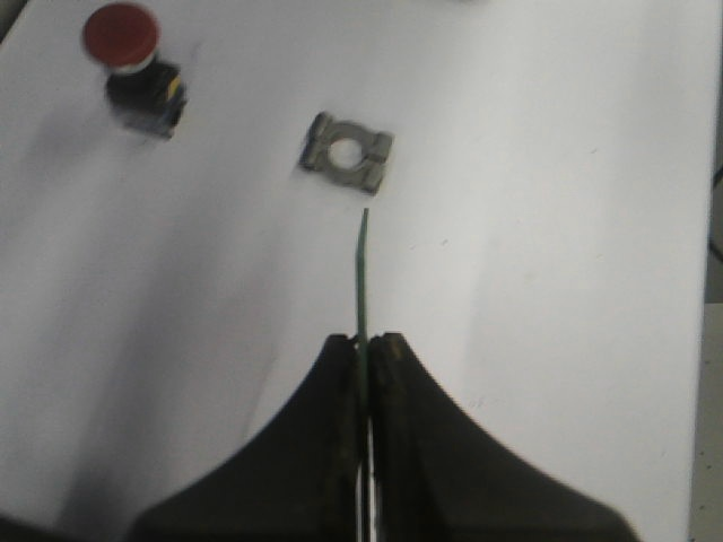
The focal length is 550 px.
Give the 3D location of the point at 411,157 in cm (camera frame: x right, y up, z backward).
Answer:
(3.2, 5.8, -36.2)

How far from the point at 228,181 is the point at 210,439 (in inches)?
6.00

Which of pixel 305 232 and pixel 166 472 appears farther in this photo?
pixel 305 232

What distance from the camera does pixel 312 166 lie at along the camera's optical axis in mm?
345

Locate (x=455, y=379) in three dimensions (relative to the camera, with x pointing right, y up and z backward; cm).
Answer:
(5.3, -7.7, -31.6)

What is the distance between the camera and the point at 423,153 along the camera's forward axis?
1.194ft

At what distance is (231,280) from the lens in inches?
12.85

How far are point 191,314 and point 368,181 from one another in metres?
0.131

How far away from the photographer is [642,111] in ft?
1.268

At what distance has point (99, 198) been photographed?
33.7 cm

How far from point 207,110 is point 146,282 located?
0.392ft

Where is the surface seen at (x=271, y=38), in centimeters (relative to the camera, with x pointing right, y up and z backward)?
(-6.3, 14.3, -38.5)

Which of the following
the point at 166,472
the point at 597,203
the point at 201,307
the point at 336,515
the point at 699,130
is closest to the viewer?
the point at 336,515

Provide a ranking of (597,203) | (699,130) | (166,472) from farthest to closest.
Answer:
1. (699,130)
2. (597,203)
3. (166,472)

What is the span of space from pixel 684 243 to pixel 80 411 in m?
0.370

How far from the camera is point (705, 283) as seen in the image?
349 mm

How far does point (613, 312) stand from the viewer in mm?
337

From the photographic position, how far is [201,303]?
32.1 cm

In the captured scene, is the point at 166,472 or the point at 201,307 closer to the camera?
the point at 166,472

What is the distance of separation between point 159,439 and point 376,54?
10.98 inches

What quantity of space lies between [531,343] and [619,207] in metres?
0.112

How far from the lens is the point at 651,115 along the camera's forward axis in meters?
0.386

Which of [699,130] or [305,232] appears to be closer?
[305,232]
